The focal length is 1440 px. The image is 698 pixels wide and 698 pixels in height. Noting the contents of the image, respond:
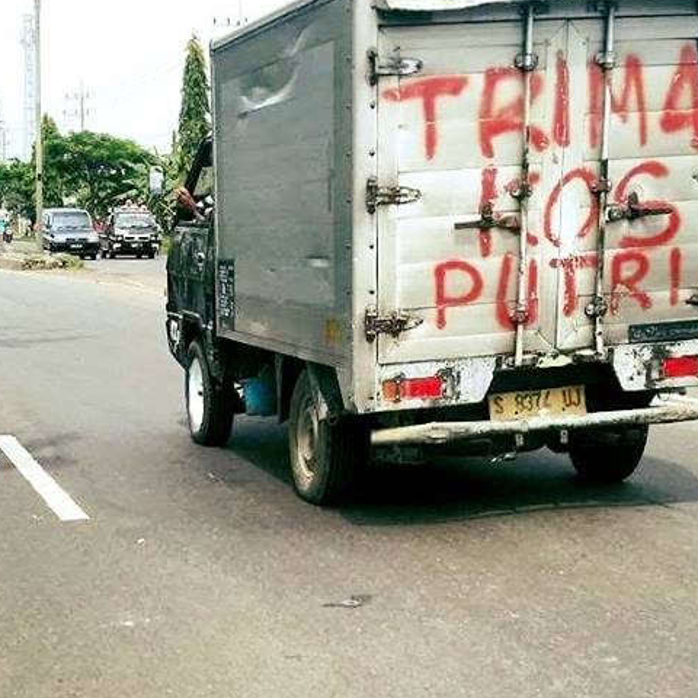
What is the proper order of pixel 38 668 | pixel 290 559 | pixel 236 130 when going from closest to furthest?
pixel 38 668
pixel 290 559
pixel 236 130

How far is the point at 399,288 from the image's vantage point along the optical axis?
284 inches

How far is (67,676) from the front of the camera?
16.3ft

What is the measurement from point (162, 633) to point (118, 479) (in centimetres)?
347

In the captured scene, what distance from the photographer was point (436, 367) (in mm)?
7317

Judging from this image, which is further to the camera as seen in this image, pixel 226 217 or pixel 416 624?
pixel 226 217

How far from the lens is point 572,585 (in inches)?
247

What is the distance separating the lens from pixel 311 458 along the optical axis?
8126 millimetres

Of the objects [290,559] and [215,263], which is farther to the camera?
[215,263]

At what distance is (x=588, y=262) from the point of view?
7.61 metres

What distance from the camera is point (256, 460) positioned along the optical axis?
9690mm

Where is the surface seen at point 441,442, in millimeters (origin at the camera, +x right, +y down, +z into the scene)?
(467, 479, 7374)

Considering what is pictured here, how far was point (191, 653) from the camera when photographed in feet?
17.3

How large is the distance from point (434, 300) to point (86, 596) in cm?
237

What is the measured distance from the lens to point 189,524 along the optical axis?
762cm

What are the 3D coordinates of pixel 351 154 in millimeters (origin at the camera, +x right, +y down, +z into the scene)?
(5, -930, 7060)

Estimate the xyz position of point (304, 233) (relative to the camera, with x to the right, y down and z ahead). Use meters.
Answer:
(-0.24, -0.61, 7.70)

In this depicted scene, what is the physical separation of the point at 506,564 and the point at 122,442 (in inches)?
173

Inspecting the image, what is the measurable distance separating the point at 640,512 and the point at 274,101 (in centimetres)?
300

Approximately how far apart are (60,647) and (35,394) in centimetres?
799

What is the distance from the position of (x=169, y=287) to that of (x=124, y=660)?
6.36m

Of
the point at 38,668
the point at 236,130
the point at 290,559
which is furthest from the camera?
the point at 236,130

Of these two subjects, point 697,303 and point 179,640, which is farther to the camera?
point 697,303
